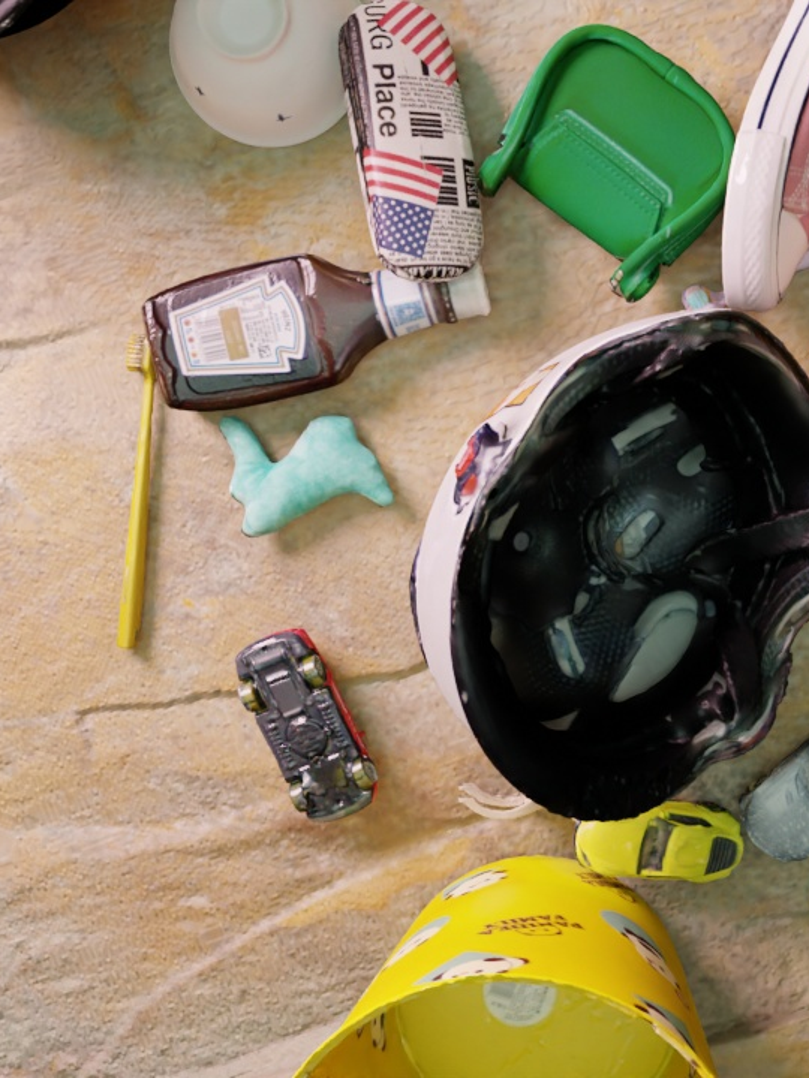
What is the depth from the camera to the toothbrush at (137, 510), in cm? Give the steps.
Edge pixels: (143, 334), (131, 649)
Real span parallel to the image plane ≈ 18.9 cm
Span in the image = √((143 - 131)² + (649 - 334)²) = 315 px
Focal length ≈ 1370 px
Distance from the camera = focal length · real span / span in the image = 1370 · 18.9 / 315 = 82.2 cm
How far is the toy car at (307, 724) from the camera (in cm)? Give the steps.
Edge pixels: (260, 639), (350, 814)
Real span parallel to the image plane ≈ 11.7 cm
Span in the image = √((350 - 260)² + (814 - 639)²) = 197 px
Distance from the camera = focal length · real span / span in the image = 1370 · 11.7 / 197 = 81.4 cm
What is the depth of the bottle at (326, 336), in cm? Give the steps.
Edge pixels: (151, 360), (482, 277)
Real span parallel to the image plane ≈ 19.9 cm
Span in the image = √((482 - 151)² + (360 - 277)²) = 341 px
Distance from the camera = focal length · real span / span in the image = 1370 · 19.9 / 341 = 80.0 cm
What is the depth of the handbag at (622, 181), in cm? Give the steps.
Edge pixels: (530, 77), (715, 218)
Real span parallel to the image plane ≈ 13.2 cm
Span in the image = √((715 - 530)² + (218 - 77)²) = 233 px
Distance from the camera = focal length · real span / span in the image = 1370 · 13.2 / 233 = 77.6 cm
